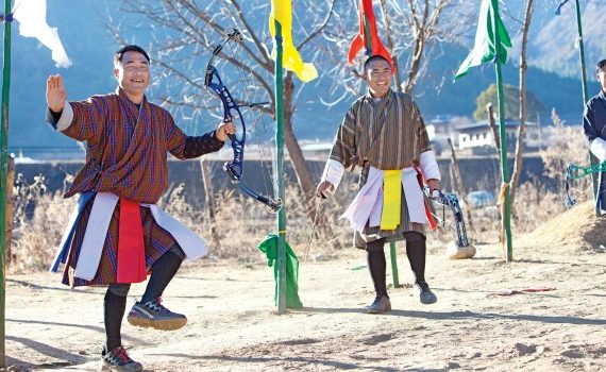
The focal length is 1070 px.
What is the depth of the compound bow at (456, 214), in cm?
667.2
